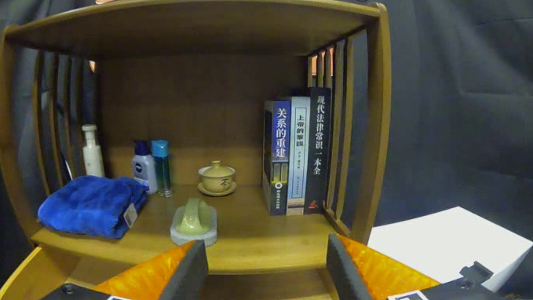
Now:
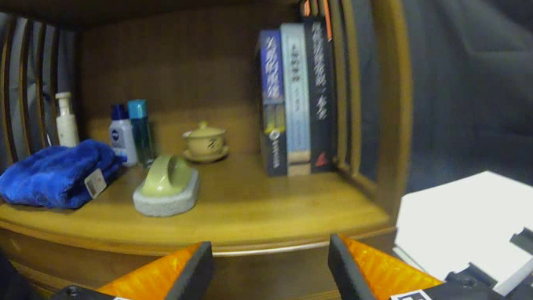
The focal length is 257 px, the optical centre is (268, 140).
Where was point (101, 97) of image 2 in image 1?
[121, 126]
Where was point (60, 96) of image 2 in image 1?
[87, 128]
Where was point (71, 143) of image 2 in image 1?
[98, 172]
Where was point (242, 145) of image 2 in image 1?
[247, 179]
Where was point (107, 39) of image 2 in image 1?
[128, 73]
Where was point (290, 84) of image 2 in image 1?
[294, 147]
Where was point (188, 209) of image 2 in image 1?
[212, 243]
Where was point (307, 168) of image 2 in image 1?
[301, 210]
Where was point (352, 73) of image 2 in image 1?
[344, 148]
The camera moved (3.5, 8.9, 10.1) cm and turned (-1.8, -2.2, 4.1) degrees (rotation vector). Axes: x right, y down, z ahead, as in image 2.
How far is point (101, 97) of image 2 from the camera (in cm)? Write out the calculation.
In image 1: (121, 126)
Lens distortion: too large to triangulate
Estimated depth ≈ 53.1 cm
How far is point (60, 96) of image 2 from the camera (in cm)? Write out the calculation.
In image 1: (87, 128)
Lens distortion: too large to triangulate
Estimated depth ≈ 40.6 cm
